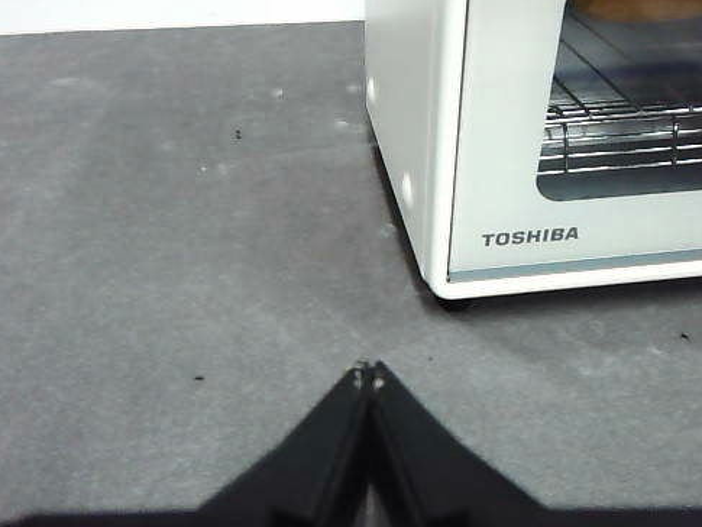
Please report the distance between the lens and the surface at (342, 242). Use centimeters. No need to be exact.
Around 36 cm.

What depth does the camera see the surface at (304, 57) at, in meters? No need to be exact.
Around 0.60 m.

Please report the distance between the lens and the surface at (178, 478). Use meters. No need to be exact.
Depth: 0.24 m.

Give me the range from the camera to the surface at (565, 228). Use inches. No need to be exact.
The camera is 11 in from the surface at (565, 228).

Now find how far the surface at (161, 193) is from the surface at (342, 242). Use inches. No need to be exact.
~5 in

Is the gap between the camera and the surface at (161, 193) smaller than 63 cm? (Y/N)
Y

